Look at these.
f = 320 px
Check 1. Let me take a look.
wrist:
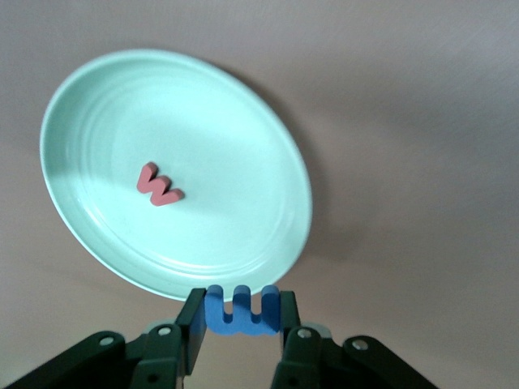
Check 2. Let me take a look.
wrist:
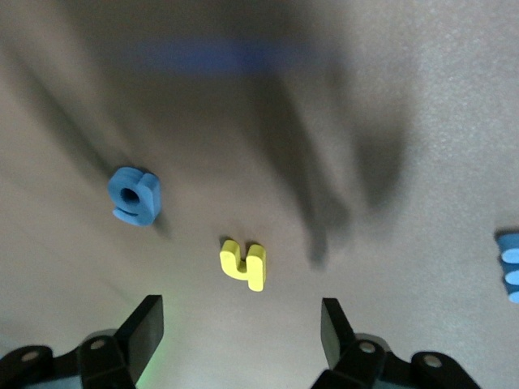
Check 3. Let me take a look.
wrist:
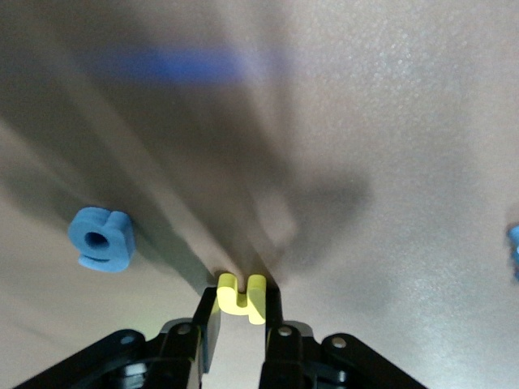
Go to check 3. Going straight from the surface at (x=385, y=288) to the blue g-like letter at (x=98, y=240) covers 13 cm.
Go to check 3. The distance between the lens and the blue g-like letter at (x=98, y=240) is 13 cm.
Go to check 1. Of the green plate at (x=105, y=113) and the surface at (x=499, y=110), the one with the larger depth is the green plate at (x=105, y=113).
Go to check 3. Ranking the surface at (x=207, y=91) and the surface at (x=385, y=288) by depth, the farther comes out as the surface at (x=385, y=288).
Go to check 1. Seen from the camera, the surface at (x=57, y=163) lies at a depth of 23 cm.
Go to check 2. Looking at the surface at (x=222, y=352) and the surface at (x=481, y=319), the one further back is the surface at (x=222, y=352).
